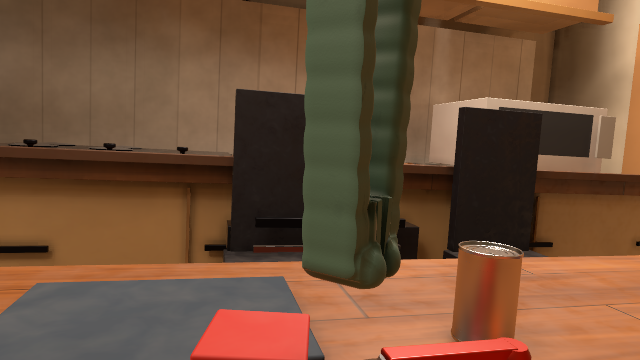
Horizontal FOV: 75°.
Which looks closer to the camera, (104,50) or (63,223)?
(63,223)

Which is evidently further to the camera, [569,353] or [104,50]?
[104,50]

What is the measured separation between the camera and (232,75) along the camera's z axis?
2169mm

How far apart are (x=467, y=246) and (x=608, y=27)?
2.692m

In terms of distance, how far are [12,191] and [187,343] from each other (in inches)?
48.98

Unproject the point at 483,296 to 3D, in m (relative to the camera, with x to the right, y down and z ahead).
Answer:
(0.147, 0.105, 0.376)

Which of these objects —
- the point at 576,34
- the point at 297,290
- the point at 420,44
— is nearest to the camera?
the point at 297,290

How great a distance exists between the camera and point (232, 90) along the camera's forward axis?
85.68 inches

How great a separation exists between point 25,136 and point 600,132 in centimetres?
258.2

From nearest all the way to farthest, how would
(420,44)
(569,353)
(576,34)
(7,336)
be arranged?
1. (7,336)
2. (569,353)
3. (420,44)
4. (576,34)

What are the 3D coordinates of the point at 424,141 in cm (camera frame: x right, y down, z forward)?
(61.8, -22.8, 247.9)

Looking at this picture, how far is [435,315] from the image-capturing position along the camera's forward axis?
457mm

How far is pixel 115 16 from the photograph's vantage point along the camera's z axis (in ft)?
6.585

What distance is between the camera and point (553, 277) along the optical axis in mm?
624

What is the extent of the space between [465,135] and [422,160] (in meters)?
1.044

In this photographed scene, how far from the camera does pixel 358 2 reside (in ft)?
0.563

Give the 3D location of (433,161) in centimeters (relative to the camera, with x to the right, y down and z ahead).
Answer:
(56.8, -9.3, 210.0)

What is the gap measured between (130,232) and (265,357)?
1.280 meters

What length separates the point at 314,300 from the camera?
48.0 cm

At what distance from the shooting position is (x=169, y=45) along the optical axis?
2.079 m

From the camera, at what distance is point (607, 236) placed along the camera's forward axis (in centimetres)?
184.5

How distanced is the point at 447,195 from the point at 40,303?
1452mm

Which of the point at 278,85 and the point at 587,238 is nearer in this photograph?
the point at 587,238
